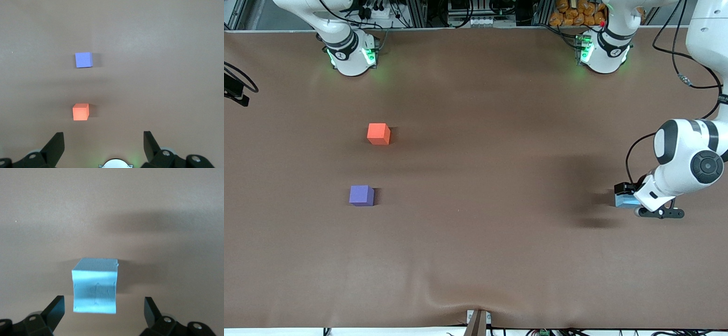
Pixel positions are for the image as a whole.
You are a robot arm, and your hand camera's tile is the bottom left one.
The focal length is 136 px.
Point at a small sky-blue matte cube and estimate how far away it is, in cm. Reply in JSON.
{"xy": [94, 286], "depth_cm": 16.9}
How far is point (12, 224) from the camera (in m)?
0.211
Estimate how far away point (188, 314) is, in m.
0.240
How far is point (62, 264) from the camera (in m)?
0.224
